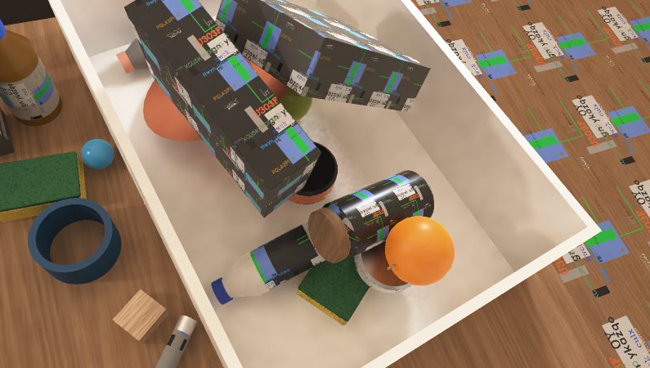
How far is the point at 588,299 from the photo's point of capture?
1.486 meters

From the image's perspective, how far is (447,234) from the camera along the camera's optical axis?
1.753 ft

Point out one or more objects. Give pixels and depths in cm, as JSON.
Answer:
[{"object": "sponge", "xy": [34, 185], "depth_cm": 63.8}, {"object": "ball", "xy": [97, 154], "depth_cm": 66.6}, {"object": "jar", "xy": [368, 215], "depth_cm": 54.7}, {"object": "bottle", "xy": [269, 266], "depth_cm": 60.1}]

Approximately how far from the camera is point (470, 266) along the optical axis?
2.289 feet

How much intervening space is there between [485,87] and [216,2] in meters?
1.217

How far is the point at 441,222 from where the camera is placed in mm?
722

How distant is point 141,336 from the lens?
58.5 cm

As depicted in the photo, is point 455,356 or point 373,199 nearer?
point 373,199

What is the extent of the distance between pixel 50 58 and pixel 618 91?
1.826 m

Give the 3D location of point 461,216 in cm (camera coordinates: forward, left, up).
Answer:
(73.0, -19.1, -4.5)

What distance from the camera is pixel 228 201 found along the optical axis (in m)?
0.695

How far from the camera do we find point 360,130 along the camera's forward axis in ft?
2.541

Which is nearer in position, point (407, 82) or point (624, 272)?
point (407, 82)

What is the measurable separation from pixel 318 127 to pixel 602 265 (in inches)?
46.42

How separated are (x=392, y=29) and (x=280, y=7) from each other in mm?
229

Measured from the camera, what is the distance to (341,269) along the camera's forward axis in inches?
25.27

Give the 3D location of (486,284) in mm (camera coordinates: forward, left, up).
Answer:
(688, -212, -133)

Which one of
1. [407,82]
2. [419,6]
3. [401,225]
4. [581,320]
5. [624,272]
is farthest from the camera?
[419,6]
